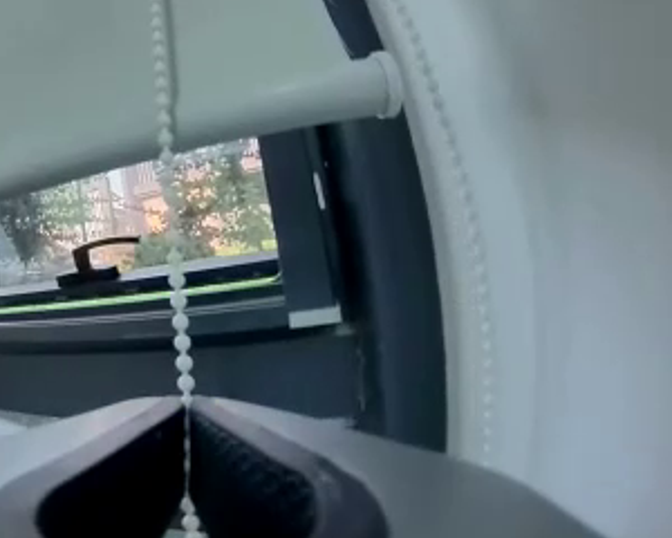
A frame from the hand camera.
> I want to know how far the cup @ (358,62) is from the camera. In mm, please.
The camera can't see the cup from here.
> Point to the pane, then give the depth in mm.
(79,227), 417 mm
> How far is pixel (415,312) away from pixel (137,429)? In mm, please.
145 mm.
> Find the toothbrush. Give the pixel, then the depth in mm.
I don't see a toothbrush.
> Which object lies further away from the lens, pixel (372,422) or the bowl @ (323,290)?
No bowl in view, so I can't say.
